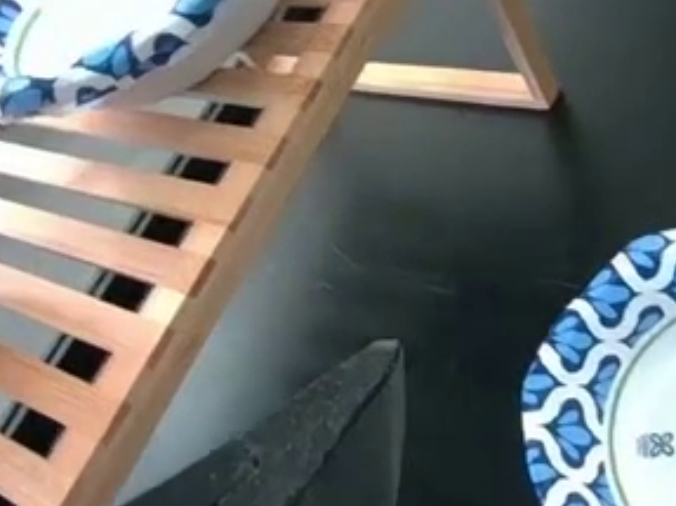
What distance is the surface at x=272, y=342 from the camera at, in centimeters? 47.8 cm
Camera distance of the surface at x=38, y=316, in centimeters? 30.9 cm
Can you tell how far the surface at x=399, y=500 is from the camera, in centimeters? 38.2 cm
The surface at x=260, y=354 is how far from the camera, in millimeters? 478 mm
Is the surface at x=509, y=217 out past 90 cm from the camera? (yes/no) no
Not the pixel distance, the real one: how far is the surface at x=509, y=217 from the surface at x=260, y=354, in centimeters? 17.2 cm
